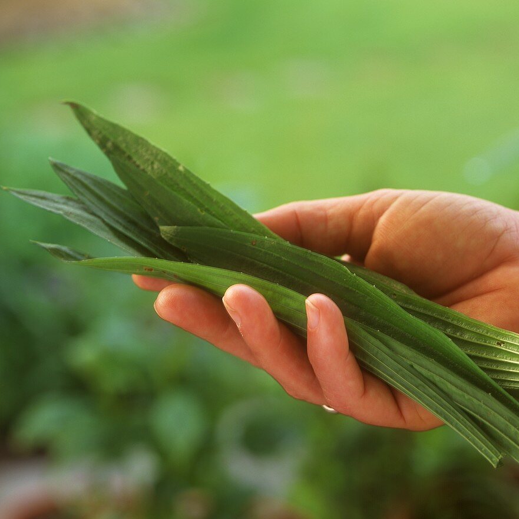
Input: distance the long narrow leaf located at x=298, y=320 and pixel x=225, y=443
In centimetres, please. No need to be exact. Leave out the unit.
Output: 24
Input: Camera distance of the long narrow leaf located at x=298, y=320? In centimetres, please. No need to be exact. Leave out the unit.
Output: 39
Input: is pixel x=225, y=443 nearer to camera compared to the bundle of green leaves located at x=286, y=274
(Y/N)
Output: N.
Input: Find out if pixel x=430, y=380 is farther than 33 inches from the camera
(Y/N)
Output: N.
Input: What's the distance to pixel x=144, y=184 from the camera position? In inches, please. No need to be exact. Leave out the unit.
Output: 17
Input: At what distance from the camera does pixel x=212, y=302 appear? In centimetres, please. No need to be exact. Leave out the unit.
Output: 41
